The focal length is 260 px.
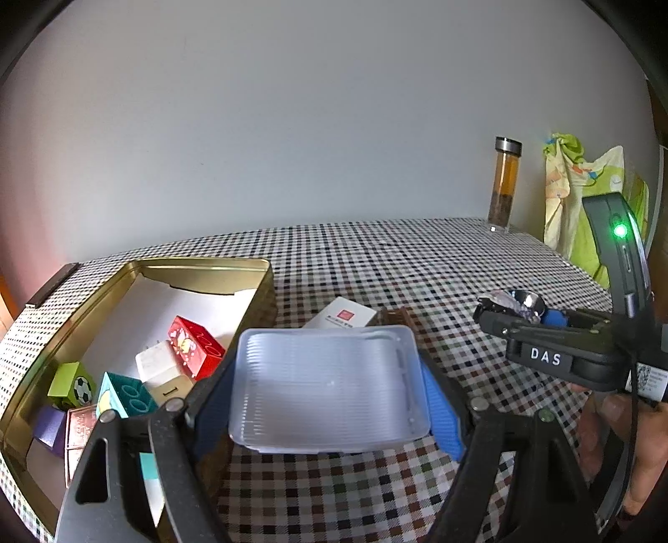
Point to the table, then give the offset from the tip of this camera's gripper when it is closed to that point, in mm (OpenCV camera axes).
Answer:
[417, 267], offset (122, -59, 195)

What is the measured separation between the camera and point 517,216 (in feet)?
1.743

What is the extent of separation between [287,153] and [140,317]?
341mm

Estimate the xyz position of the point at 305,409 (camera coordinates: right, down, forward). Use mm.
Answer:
(-8, 45, 85)

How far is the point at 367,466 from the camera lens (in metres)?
0.124

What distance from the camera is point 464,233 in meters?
0.446

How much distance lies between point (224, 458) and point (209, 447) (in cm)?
7.3

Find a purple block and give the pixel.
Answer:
(50, 425)

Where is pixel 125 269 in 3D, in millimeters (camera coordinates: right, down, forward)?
(-237, -19, 233)

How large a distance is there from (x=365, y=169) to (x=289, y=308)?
1.034ft

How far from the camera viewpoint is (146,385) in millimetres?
135

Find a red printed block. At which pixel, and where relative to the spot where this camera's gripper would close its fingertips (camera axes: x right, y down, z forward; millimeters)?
[196,346], offset (-88, 7, 22)

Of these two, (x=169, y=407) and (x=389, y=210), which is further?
(x=389, y=210)

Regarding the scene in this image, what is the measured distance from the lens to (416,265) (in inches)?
12.93

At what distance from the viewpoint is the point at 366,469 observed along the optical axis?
0.400 feet

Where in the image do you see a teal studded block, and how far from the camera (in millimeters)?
(125,395), 107 millimeters

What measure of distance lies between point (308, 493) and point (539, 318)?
0.729 feet

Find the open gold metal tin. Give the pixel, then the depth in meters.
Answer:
[234,264], 0.237 meters

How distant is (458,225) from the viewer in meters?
0.484

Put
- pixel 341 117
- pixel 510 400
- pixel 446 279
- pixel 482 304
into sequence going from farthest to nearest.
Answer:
pixel 341 117 → pixel 446 279 → pixel 482 304 → pixel 510 400

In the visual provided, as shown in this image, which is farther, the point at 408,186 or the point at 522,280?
the point at 408,186

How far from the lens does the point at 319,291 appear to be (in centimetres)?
28.0

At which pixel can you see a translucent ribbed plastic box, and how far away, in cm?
(329, 384), 9.2 cm
